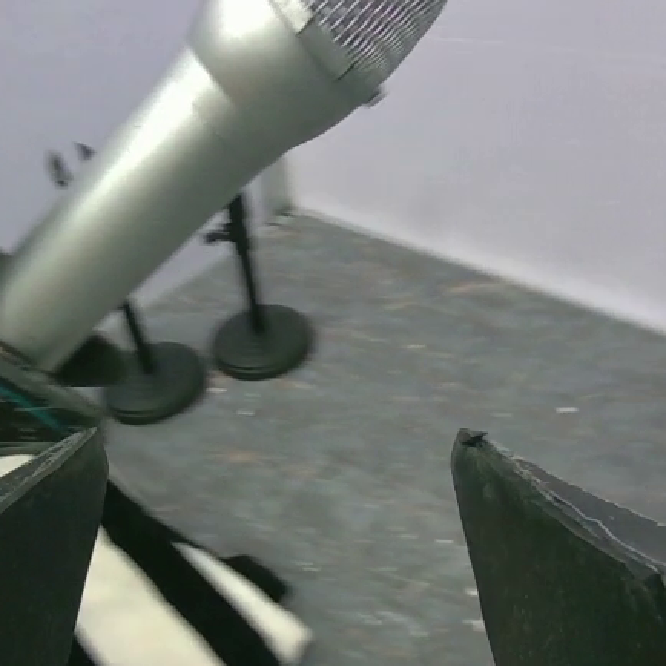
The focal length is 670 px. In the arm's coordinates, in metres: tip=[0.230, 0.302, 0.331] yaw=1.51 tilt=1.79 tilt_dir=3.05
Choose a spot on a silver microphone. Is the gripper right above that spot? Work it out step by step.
Silver microphone: at (175, 169)
Where the gripper would land: below the image
Error right in the image ≈ -0.020 m
Error up in the image ≈ 0.053 m
Image right, in the arm's axes = (cos(yaw), sin(yaw)) = (cos(1.51), sin(1.51)) = (0.061, 0.998)
Image up, in the arm's axes = (-sin(yaw), cos(yaw)) = (-0.998, 0.061)
Move = error right × image right + error up × image up = -0.020 × (0.061, 0.998) + 0.053 × (-0.998, 0.061) = (-0.054, -0.017) m
Goal = tip + move = (0.230, 0.302) + (-0.054, -0.017) = (0.176, 0.285) m
Length of the move = √((-0.054)² + (-0.017)²) = 0.057 m
Lined up (within 0.02 m)? 0.057 ≥ 0.02, so no
